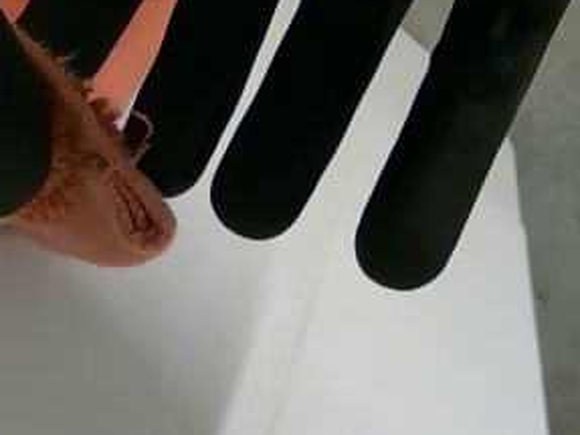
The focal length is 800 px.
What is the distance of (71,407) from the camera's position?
7.19 inches

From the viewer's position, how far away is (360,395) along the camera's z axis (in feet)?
0.896

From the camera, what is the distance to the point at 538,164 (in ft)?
2.265

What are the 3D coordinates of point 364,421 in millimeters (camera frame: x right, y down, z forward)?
(24, 67, 265)

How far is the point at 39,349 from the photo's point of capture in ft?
0.617

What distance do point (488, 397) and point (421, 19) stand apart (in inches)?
15.01

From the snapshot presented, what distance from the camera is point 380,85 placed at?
51.8 centimetres

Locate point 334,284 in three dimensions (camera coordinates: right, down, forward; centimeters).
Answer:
(1.6, 2.6, 31.1)

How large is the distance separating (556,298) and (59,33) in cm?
68.1

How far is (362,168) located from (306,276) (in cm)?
11.6

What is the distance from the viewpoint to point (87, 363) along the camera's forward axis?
7.70 inches

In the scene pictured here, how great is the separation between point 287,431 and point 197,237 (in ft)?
0.238

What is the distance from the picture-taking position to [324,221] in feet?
1.112

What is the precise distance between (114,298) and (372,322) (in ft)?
0.405

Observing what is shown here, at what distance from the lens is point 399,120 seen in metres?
0.494

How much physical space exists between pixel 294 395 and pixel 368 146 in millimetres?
208

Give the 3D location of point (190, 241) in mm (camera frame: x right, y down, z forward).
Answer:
(-33, 8, 265)

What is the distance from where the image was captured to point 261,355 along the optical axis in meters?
0.250
